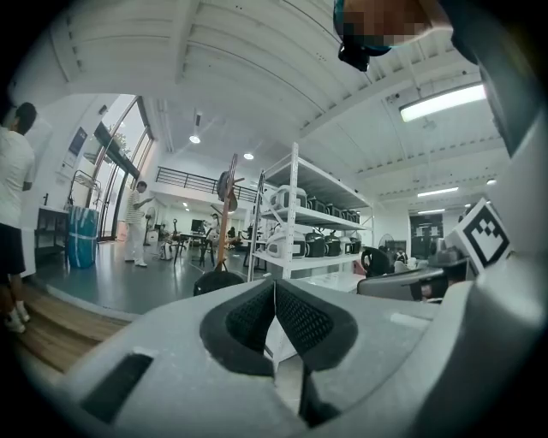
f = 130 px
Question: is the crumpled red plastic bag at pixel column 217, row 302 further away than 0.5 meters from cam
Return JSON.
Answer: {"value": null}

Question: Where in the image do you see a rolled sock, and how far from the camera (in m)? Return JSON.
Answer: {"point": null, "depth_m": null}

